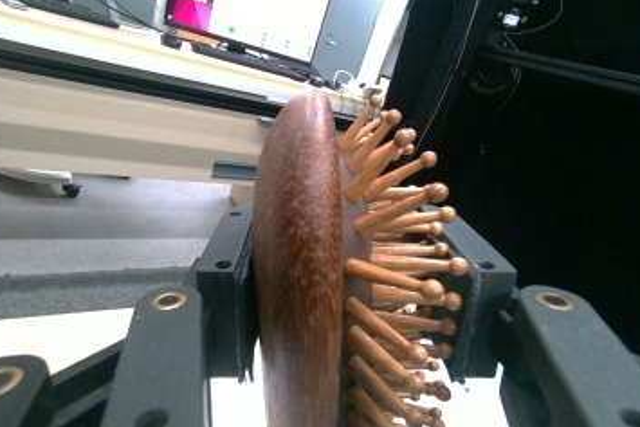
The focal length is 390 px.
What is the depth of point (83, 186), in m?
1.750
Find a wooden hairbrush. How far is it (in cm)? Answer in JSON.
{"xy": [363, 328], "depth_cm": 8.4}
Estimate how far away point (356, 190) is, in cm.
9.7
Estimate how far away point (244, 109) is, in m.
0.998
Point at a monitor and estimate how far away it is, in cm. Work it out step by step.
Pixel: (269, 26)
Edge pixels: (181, 29), (320, 29)
Size in pixels = 320 - 181 = 139 px
Actual size: about 56.0 cm
Depth = focal length * actual size / size in pixels = 390 * 56.0 / 139 = 157.1 cm
